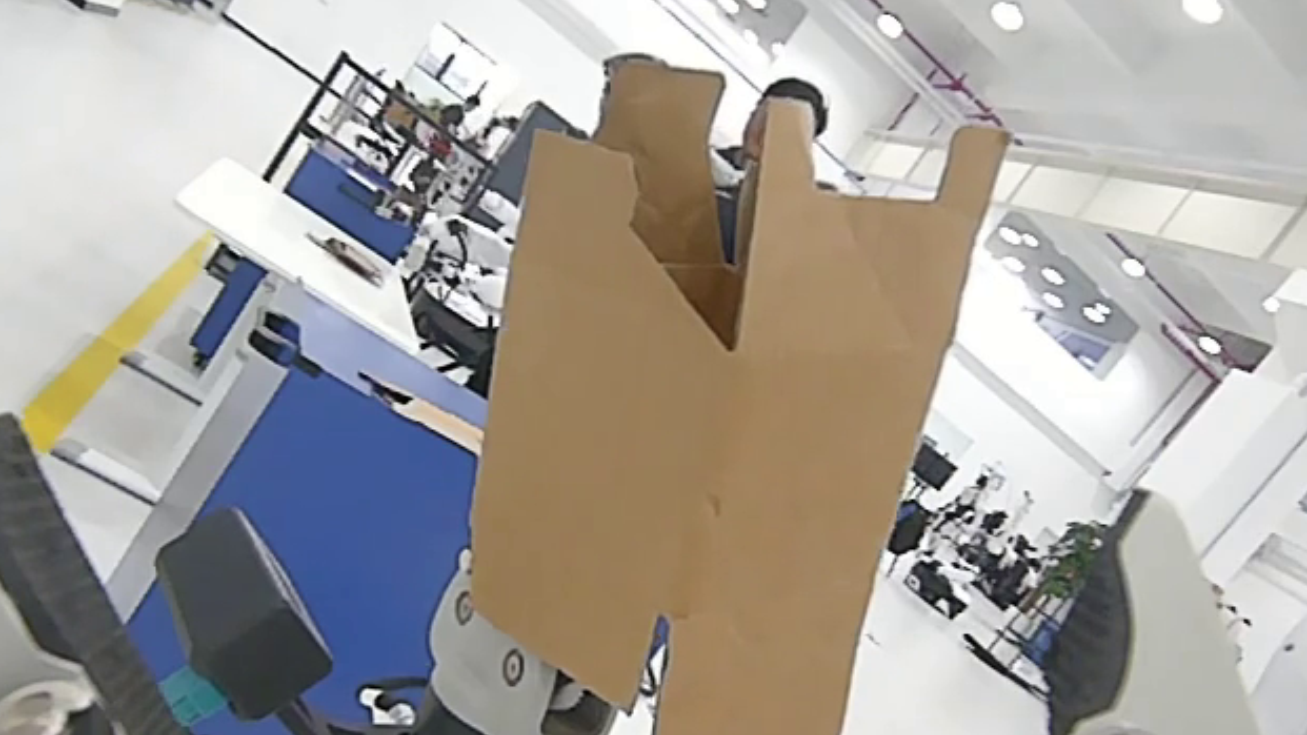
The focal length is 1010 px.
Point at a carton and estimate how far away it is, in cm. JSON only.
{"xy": [706, 428], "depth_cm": 25.1}
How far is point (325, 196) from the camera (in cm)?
297.9
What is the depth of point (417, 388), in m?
1.358
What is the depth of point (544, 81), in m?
6.574
